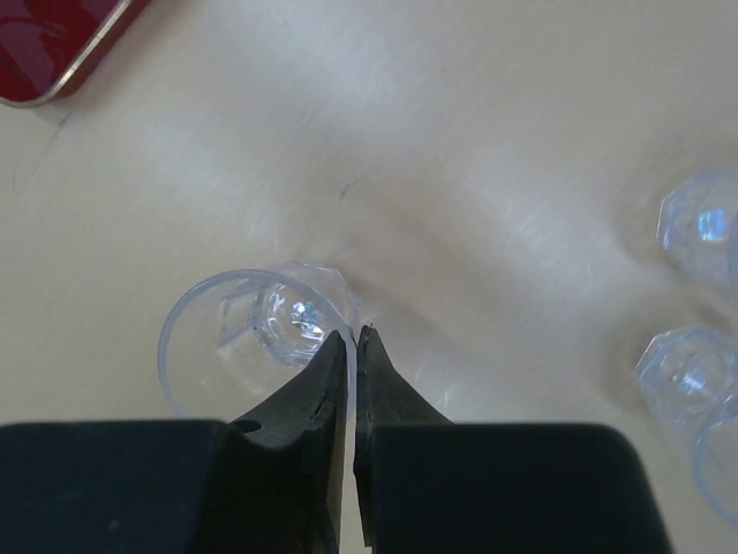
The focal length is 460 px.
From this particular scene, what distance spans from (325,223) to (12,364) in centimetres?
22.3

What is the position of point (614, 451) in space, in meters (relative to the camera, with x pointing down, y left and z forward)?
(0.012, -0.017, 0.032)

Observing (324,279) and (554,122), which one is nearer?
(554,122)

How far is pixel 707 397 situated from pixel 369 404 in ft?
0.69

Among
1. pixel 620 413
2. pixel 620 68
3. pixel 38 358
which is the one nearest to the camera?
pixel 620 68

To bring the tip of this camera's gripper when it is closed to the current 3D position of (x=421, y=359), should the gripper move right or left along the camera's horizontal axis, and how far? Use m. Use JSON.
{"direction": "right", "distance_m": 0.031}

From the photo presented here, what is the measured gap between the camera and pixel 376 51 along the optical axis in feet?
0.69

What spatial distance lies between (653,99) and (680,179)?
0.122 feet

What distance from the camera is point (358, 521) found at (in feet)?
0.20

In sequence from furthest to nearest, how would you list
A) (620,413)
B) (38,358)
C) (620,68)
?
(38,358), (620,413), (620,68)

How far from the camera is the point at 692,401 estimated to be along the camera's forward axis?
0.715ft

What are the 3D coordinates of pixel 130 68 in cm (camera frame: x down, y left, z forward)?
(-10.7, 12.2, 22.9)

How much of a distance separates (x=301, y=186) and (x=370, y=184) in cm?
3.5

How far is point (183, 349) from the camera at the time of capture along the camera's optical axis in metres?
0.26

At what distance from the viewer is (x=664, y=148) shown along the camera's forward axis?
19.9cm

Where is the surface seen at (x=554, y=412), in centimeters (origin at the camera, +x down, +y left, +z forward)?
(6.8, -9.4, 23.2)

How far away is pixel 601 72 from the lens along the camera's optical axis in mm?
196

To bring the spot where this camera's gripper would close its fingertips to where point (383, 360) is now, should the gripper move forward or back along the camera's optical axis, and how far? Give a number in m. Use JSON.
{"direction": "back", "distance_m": 0.036}

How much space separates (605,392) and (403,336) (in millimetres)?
105

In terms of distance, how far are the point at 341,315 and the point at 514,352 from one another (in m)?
0.09

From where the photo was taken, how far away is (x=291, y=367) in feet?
0.81

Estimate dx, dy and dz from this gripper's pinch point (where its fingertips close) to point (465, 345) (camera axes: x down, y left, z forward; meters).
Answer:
(0.014, -0.053, 0.083)

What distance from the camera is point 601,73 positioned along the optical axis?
19.6 centimetres

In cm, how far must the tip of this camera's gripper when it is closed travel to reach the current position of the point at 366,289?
8.6

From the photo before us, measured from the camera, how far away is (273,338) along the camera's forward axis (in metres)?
0.25

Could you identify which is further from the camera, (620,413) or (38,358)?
(38,358)

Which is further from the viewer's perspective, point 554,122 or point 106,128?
point 106,128
